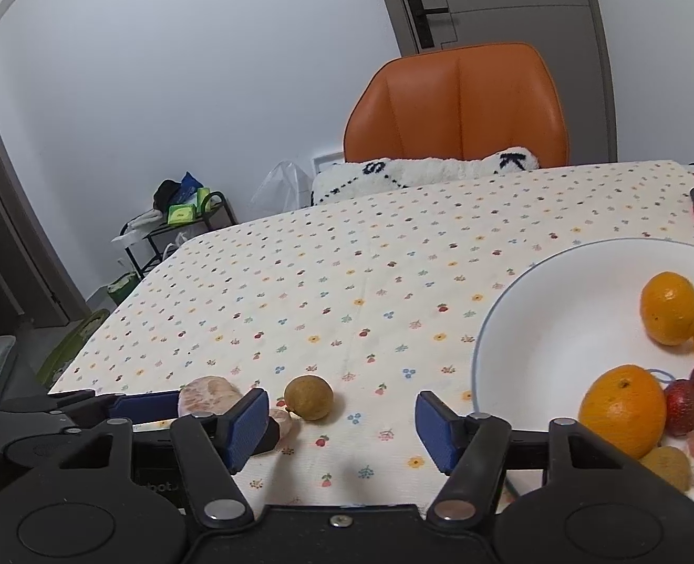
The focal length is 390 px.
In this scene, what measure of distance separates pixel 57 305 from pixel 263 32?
233.9cm

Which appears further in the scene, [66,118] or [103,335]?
[66,118]

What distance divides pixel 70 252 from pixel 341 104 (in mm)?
2092

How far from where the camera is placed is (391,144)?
0.78 meters

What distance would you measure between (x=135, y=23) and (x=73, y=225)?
4.708ft

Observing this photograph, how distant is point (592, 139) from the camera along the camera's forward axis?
138.4 centimetres

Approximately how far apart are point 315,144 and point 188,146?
0.66 meters

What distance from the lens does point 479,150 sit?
703 mm

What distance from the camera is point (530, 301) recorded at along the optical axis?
19.6cm

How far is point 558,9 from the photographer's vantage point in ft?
3.66

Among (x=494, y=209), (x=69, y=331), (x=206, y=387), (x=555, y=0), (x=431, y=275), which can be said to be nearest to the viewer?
(x=206, y=387)

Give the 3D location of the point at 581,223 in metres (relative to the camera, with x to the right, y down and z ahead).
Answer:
(0.205, -0.054, 0.298)

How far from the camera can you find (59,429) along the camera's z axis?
0.14 metres

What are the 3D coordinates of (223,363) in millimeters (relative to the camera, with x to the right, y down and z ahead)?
(-93, 60, 280)

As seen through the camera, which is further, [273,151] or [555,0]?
[273,151]

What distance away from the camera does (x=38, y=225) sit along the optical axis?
2010 millimetres

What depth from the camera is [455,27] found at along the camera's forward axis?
1.27 meters

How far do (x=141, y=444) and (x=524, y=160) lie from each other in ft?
2.10

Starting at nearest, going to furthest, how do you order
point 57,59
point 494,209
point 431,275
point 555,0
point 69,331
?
point 431,275, point 494,209, point 555,0, point 57,59, point 69,331

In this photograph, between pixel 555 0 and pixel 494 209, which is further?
pixel 555 0

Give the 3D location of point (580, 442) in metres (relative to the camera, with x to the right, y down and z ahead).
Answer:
(0.055, 0.036, 0.074)

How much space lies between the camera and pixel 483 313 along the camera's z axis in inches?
9.62

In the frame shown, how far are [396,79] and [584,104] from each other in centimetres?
111.1
